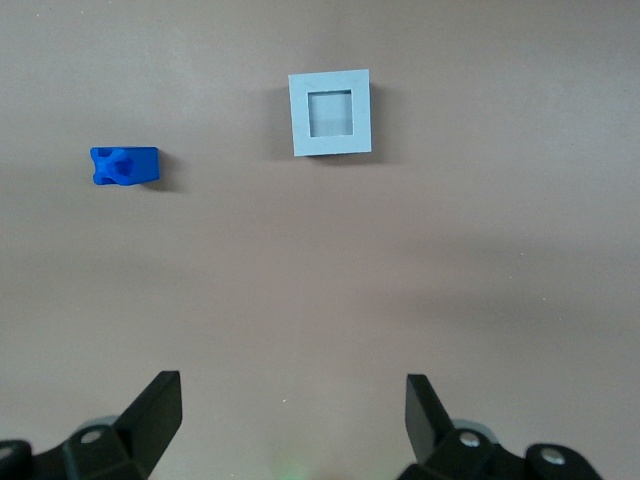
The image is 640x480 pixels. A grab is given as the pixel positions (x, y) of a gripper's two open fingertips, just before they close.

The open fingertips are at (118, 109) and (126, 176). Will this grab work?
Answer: No

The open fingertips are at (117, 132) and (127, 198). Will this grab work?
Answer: Yes

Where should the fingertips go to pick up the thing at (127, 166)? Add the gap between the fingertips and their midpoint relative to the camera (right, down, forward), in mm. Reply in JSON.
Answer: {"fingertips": [[121, 139], [127, 192]], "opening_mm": 69, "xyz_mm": [-265, -99, 508]}

